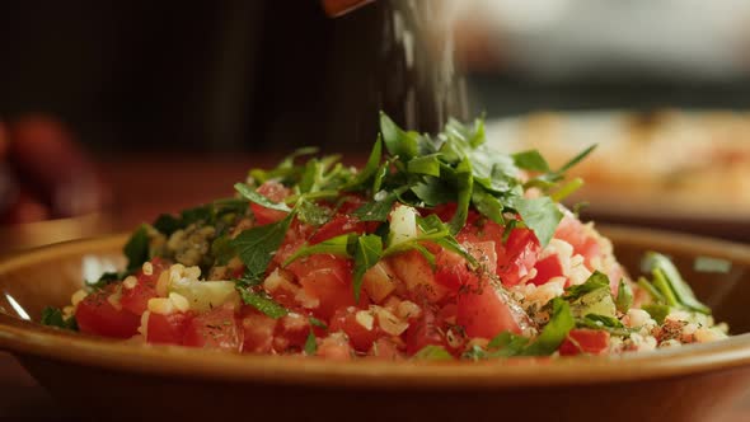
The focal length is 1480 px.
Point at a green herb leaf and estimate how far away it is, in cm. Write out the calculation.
Pixel: (462, 196)
Opposite edges: (455, 233), (467, 159)
Size in the image = √((467 - 455)² + (233 - 159)²) = 75 px
Real size ≈ 2.0 cm
Distance = focal length · real size / size in the image = 1480 · 2.0 / 75 = 39.5 cm
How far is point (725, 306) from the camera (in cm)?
47.0
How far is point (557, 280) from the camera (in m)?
0.392
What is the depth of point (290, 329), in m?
0.360
